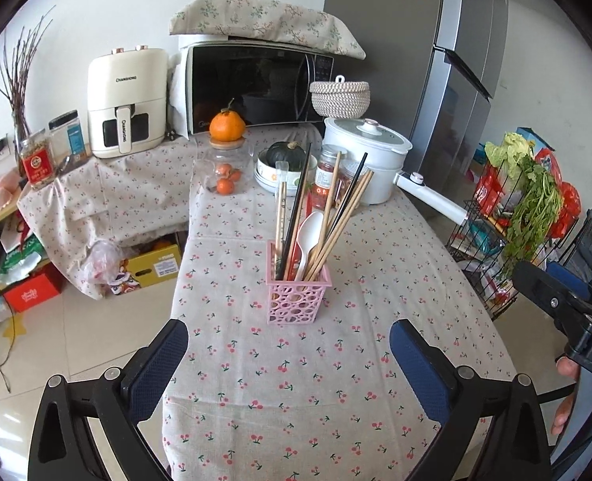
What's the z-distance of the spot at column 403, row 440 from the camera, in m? Around 0.211 meters.
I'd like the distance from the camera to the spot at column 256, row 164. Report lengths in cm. Around 59.1 centimeters.
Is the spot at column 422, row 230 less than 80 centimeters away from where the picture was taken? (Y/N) Y.
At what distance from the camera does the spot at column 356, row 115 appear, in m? Around 0.593 meters.
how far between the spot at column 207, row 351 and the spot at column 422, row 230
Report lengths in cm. Around 57.6 centimeters.
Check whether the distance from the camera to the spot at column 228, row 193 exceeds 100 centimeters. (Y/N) N.
